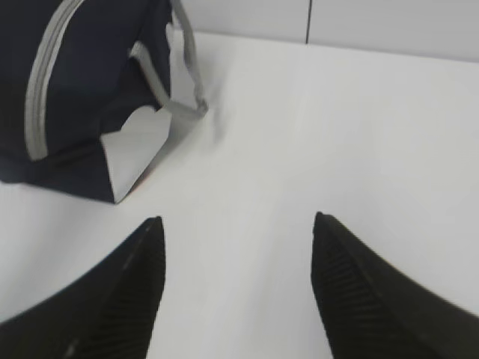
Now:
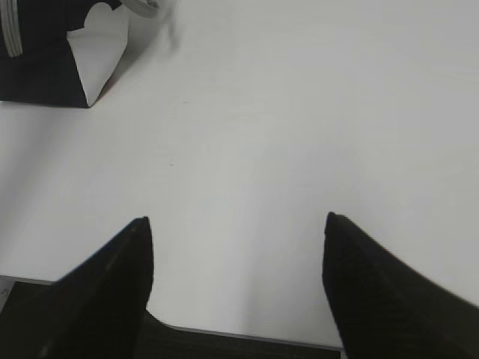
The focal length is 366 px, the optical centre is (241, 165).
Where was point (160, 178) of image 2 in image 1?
[183, 320]
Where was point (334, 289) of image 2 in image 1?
on the gripper
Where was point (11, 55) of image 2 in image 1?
[34, 159]
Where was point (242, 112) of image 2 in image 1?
[287, 238]
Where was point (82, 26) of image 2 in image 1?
[119, 129]
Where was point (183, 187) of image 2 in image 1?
[209, 339]
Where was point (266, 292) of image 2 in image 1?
out of view
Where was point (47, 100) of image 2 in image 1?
[72, 192]
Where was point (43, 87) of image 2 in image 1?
[69, 181]
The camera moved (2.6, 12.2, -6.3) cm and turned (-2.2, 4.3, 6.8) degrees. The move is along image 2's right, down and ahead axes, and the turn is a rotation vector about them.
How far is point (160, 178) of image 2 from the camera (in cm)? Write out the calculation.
Same point in image 1: (183, 320)
Lens distortion: small
Without the rotation = (183, 320) rotated by (2.2, -4.3, -6.8) degrees = (174, 313)
Parallax in y = 313 − 178 = 135 px
Pixels from centre = 313 − 165 = 148 px
Depth = (focal length × move down − pixels from centre × move ahead) ÷ parallax = (366 × 12.2 − 148 × (-6.3)) ÷ 135 = (4465.2 − (-932.4)) ÷ 135 = 5397.6 ÷ 135 = 40.0 cm
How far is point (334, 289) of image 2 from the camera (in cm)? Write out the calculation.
Same point in image 1: it moves with the camera, so can't triangulate
Estimated depth ≈ 10.9 cm
